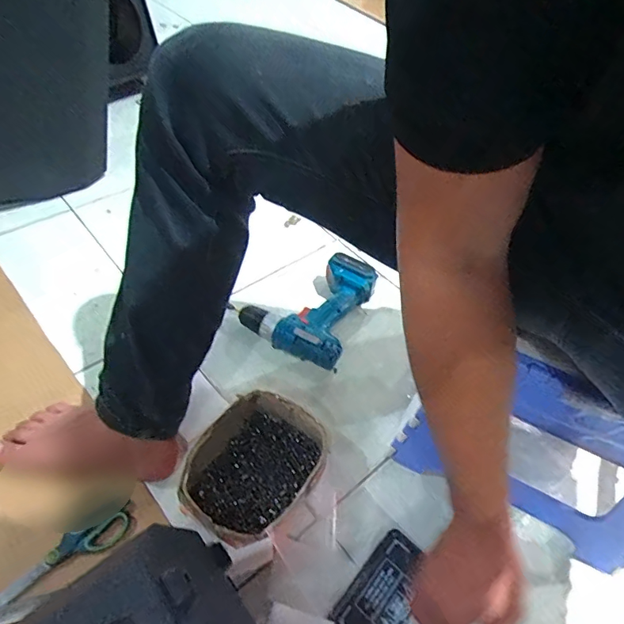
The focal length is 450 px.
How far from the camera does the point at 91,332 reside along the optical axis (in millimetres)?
762

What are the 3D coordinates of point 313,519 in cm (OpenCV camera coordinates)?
(0.2, 27.3, 59.8)

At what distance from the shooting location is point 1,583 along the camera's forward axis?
1.842 ft

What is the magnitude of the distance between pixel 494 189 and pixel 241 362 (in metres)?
0.54

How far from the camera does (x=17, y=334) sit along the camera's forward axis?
2.458ft

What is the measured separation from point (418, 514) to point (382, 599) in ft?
0.37

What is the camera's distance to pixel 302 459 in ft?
2.07

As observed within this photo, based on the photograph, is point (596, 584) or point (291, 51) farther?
point (596, 584)

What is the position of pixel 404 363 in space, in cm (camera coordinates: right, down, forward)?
(15.5, 8.7, 76.3)

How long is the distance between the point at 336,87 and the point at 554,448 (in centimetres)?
60.8

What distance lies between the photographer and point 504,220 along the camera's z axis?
0.30m

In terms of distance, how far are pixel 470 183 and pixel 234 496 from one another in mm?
489

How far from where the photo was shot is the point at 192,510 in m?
0.53

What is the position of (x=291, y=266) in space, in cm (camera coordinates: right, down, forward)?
(-4.1, -9.2, 92.1)

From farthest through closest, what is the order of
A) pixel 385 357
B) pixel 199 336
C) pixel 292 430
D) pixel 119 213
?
pixel 119 213
pixel 385 357
pixel 292 430
pixel 199 336

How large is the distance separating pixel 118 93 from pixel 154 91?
2.753 ft

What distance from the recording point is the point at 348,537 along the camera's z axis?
22.69 inches

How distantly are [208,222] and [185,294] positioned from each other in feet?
0.29

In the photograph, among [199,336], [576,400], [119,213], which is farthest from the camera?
[119,213]

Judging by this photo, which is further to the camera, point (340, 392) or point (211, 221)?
point (340, 392)

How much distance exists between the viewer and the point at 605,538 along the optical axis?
544 mm

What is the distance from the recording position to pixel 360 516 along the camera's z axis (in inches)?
23.60

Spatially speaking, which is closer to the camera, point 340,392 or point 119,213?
point 340,392
